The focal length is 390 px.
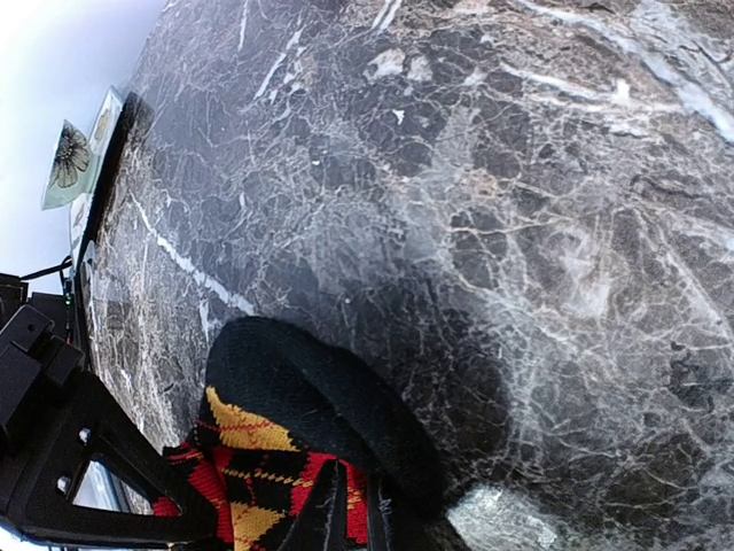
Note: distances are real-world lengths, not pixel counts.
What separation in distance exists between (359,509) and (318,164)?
108 millimetres

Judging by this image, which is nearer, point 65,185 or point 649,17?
point 649,17

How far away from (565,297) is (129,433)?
15.3 centimetres

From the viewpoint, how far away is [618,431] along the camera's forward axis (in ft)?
0.202

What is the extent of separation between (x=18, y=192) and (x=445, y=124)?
664 millimetres

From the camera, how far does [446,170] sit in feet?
0.317

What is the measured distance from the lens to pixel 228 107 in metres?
0.186

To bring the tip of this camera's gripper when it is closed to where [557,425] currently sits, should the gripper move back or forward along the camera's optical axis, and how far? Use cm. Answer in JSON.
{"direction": "back", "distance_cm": 2.3}

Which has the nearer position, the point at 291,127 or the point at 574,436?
the point at 574,436

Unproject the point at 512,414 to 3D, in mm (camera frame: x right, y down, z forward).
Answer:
(34, 30, 78)

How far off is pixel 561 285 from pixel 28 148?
2.207ft

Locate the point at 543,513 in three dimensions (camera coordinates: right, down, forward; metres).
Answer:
(0.041, 0.052, 0.068)

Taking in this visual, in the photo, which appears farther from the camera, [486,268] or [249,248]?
[249,248]

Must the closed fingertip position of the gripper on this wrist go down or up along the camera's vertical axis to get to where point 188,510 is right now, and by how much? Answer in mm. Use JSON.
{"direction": "down", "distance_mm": 40}

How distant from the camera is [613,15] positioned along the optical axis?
0.067 meters

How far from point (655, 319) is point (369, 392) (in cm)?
7.1

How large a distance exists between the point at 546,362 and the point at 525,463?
23 mm

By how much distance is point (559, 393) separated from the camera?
72 mm

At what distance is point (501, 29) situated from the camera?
0.088 metres

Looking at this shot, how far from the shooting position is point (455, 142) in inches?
3.75

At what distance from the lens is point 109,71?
0.443 m

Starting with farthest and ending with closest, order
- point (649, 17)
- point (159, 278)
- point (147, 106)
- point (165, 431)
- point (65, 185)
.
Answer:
point (65, 185)
point (147, 106)
point (159, 278)
point (165, 431)
point (649, 17)

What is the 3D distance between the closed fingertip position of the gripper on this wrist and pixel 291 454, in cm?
3.1

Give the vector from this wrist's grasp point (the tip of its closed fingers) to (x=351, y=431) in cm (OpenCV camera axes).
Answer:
(-0.2, -1.0, 0.7)

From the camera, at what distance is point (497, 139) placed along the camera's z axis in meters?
0.088

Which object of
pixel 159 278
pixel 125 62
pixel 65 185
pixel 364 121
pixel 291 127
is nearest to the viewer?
pixel 364 121

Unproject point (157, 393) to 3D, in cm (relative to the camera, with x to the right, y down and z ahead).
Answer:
(-11.7, 6.9, 20.4)
